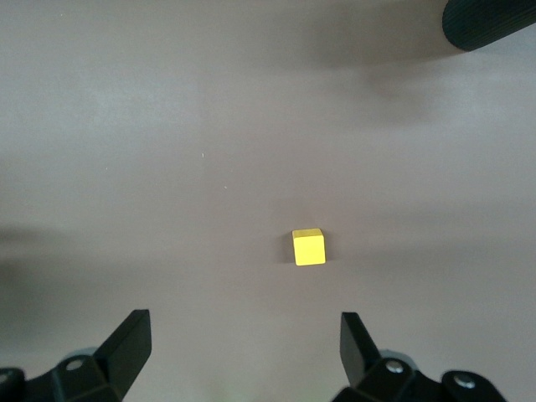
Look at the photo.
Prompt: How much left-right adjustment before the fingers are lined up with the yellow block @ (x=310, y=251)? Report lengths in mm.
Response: 81 mm right

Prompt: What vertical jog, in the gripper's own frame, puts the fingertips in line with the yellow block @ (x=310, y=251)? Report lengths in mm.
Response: 66 mm down

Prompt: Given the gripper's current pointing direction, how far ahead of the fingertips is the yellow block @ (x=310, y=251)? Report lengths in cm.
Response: 37.0 cm

